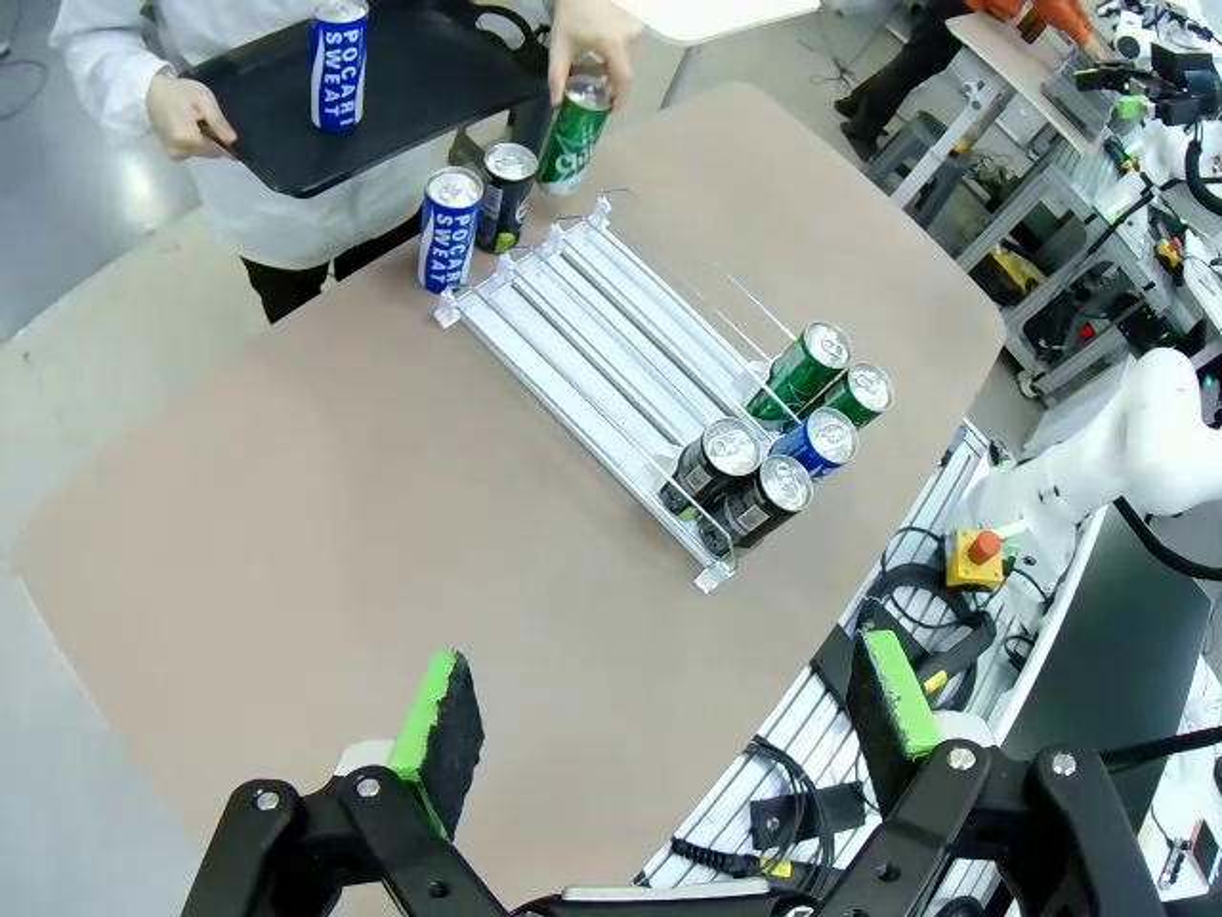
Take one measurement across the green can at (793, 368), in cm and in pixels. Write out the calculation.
Real size ≈ 5.1 cm
Opposite edges: (780, 355), (818, 393)
Size in the image = √((818 - 780)² + (393 - 355)²) = 54 px
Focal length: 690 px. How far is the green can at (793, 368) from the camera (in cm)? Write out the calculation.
Depth = focal length · real size / size in the image = 690 · 5.1 / 54 = 65.2 cm
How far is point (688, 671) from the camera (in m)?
0.601
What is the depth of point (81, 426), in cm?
129.6
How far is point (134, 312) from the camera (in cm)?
143.6
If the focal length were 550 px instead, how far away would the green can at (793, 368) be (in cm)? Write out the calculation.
Depth = focal length · real size / size in the image = 550 · 5.1 / 54 = 51.9 cm
